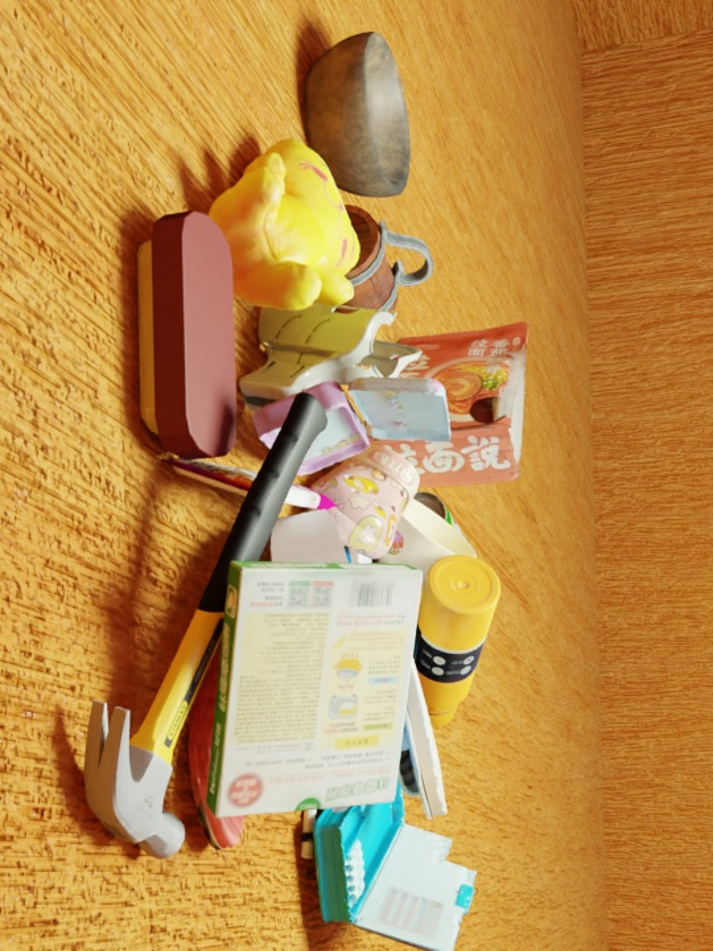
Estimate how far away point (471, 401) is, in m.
1.31
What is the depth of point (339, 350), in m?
0.96
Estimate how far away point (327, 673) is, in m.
0.80
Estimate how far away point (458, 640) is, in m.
1.26
